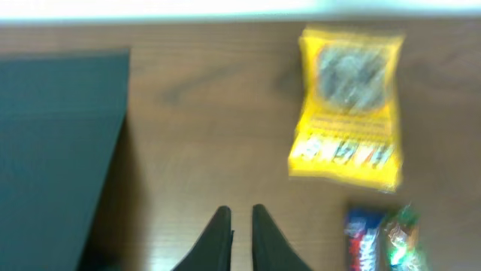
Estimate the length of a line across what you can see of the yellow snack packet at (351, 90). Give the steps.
True size ≈ 16.6 cm
Edges: (343, 181), (357, 34)
Size in pixels = √((357 − 343)² + (181 − 34)²) = 148 px
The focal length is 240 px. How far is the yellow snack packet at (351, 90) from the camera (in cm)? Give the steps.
Distance = focal length × true size ÷ size in pixels = 240 × 16.6 ÷ 148 = 26.9 cm
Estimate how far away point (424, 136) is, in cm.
27.7
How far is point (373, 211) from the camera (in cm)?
26.4
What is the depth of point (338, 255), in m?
0.26
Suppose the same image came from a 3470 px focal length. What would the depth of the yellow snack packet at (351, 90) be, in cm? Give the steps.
Distance = focal length × true size ÷ size in pixels = 3470 × 16.6 ÷ 148 = 389.2 cm
